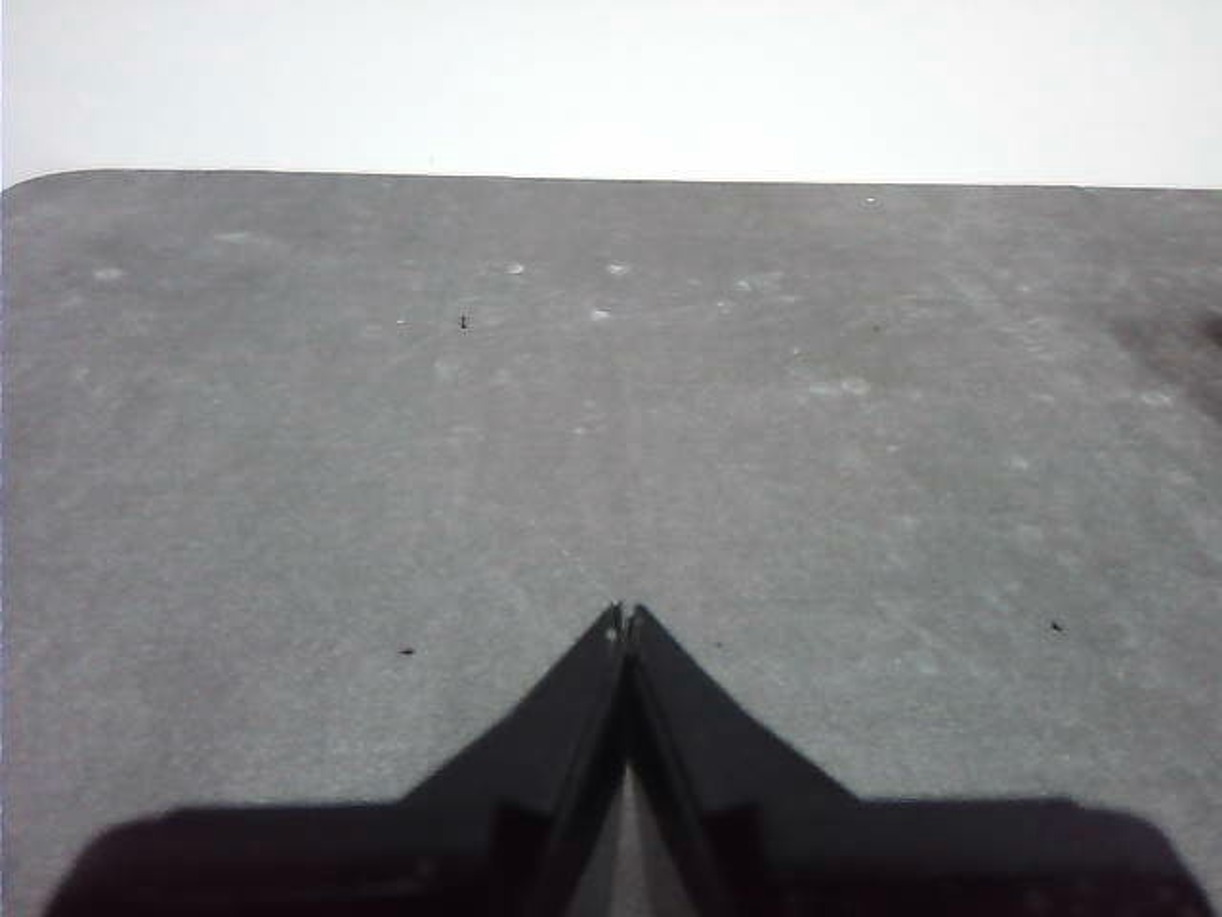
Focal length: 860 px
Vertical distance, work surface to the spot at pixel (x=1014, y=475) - 0.0 cm
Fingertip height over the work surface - 11.0 cm
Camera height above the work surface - 20.7 cm
